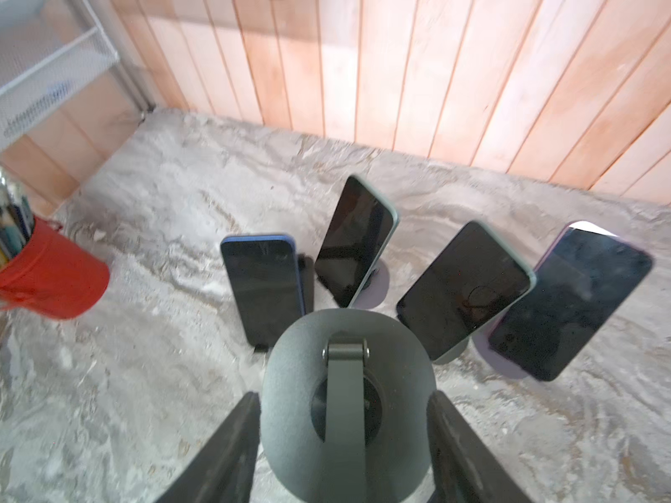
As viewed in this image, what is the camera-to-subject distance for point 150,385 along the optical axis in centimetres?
35.1

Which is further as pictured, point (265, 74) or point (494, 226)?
point (265, 74)

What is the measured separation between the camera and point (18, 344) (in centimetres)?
38.4

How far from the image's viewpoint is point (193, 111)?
60.9 cm

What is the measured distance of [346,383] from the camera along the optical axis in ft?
0.38

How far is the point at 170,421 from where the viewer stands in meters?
0.33

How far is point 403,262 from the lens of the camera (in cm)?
41.2

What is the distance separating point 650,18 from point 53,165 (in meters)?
0.91

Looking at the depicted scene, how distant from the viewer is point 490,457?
64 mm

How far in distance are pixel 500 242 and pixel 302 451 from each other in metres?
0.20

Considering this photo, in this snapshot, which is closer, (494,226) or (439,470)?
(439,470)

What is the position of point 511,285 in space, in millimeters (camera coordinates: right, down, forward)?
(143, 26, 225)

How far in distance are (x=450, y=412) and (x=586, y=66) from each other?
488mm

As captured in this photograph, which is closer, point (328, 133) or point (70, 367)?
point (70, 367)

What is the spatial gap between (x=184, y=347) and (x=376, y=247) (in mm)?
277

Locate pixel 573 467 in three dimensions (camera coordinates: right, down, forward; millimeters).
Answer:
(248, 210, 290)

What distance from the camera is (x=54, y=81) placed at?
41.6 cm
